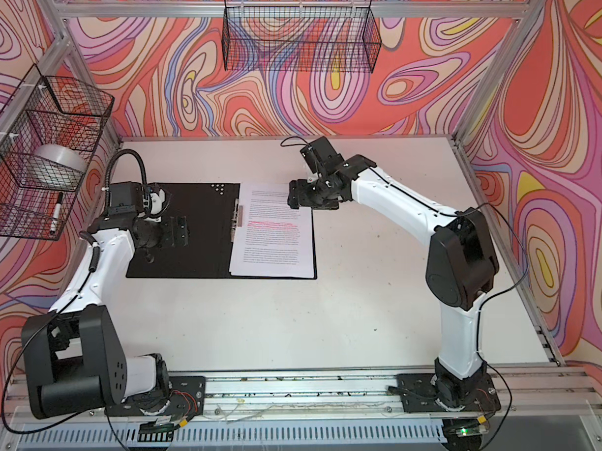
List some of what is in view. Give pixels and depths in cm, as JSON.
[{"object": "white ventilation grille", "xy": [419, 435], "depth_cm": 71.0}, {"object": "silver tape roll", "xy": [61, 166], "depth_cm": 71.3}]
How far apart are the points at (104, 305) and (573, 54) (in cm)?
104.6
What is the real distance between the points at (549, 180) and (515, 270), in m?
0.27
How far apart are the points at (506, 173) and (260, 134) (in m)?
0.77
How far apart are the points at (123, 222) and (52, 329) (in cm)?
20.2
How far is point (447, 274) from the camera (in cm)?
52.0
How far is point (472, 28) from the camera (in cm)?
99.2
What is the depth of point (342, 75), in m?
1.12
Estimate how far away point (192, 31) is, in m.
0.99
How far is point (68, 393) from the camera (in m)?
0.41
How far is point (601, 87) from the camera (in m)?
0.74
